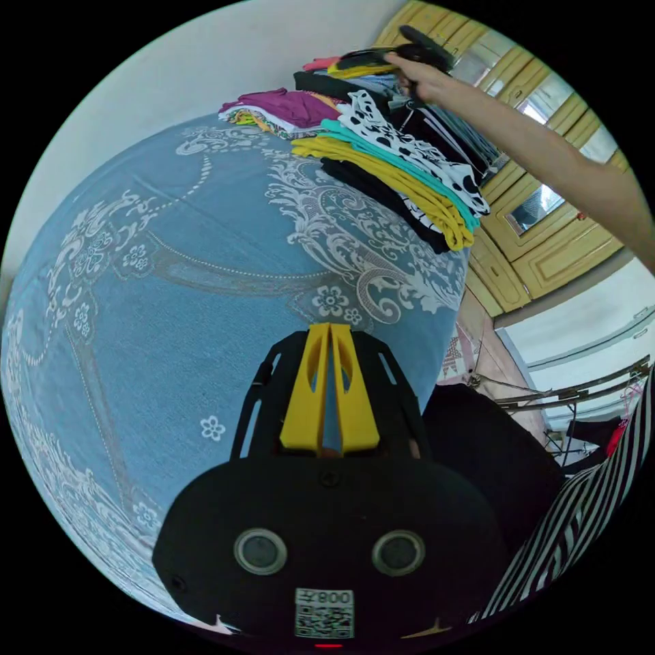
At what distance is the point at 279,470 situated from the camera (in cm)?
4.9
